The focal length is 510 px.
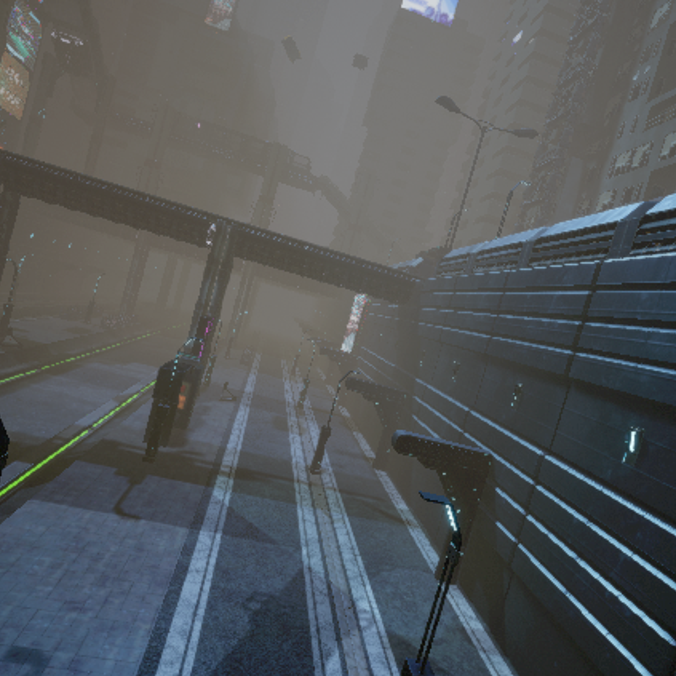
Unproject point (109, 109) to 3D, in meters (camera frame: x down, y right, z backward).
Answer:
(-30.53, -30.36, -70.62)

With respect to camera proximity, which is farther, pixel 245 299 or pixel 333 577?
pixel 245 299

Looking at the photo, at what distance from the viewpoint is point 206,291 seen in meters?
33.3

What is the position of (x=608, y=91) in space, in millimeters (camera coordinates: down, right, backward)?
(-21238, 23408, -43403)

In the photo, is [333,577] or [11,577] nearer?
[11,577]

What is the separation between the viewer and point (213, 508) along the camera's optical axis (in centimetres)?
1934

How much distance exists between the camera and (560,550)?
13.1m

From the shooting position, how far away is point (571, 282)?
1600cm

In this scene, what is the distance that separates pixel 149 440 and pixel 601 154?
41.5 meters

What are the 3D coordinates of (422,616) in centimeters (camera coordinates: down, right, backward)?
(863, 266, -1559)

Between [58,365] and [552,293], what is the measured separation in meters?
35.3

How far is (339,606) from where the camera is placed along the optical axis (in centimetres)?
1497

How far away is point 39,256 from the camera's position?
68879 mm

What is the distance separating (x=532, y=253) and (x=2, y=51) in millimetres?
76469

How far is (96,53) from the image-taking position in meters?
65.9

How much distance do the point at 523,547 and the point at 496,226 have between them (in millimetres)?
56266

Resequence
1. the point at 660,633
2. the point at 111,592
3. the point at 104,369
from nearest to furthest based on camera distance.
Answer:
the point at 660,633 → the point at 111,592 → the point at 104,369

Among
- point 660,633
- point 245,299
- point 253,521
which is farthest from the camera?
point 245,299

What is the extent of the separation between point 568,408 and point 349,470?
52.5ft

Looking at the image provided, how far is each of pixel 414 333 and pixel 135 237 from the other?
47.2 meters

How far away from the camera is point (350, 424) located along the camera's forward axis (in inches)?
1616

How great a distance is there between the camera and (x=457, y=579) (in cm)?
1867

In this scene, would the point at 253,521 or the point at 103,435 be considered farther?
the point at 103,435
